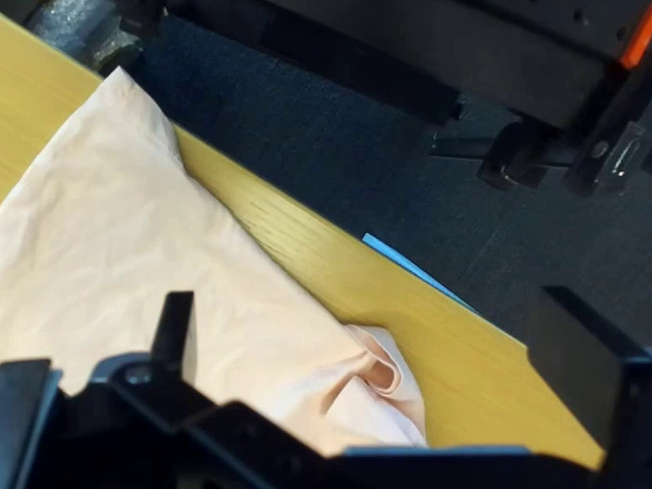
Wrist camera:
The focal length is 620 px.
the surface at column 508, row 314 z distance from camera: 1326mm
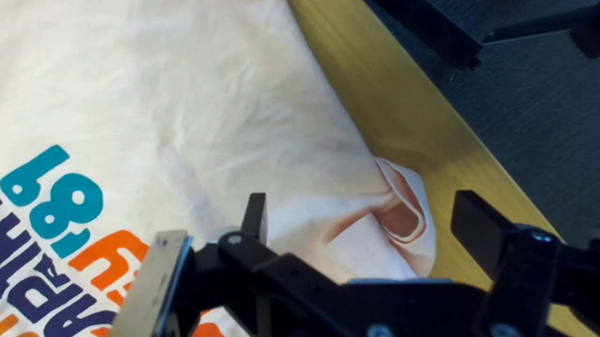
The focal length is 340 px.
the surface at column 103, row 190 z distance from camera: 222mm
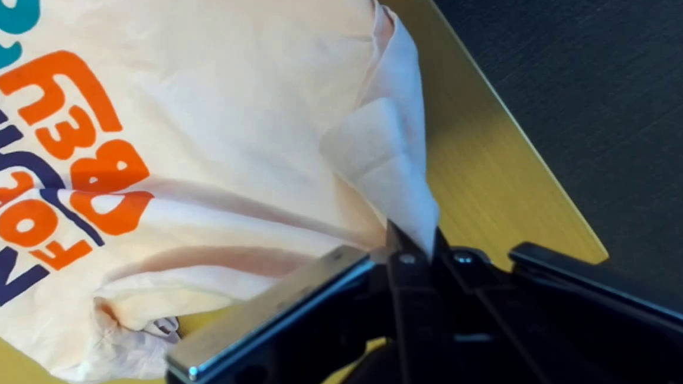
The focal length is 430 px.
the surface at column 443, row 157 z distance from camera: 267mm
